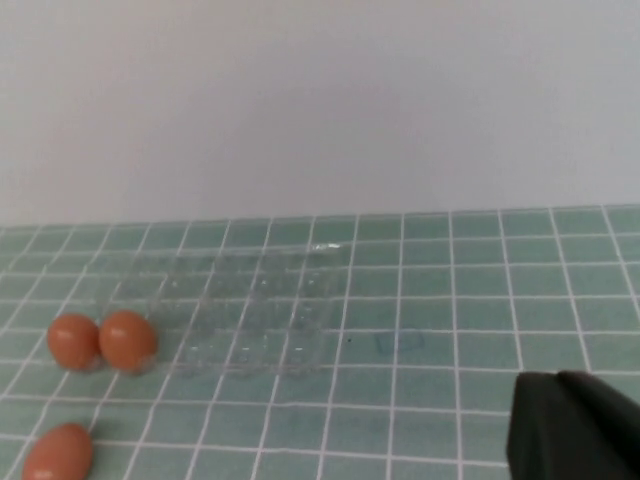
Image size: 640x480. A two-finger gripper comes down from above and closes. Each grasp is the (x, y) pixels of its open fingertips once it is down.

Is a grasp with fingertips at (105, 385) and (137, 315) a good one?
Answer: Yes

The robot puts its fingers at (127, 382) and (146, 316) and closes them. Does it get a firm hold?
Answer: Yes

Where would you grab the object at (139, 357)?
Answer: [[124, 388], [142, 312]]

